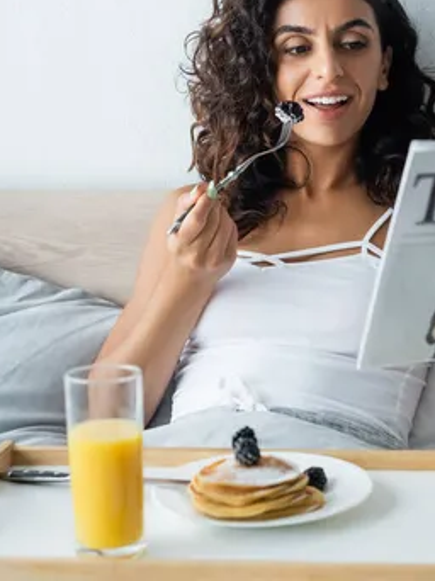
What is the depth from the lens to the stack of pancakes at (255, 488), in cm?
105.7
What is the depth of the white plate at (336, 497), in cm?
111.1
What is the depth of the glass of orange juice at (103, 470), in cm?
100.5
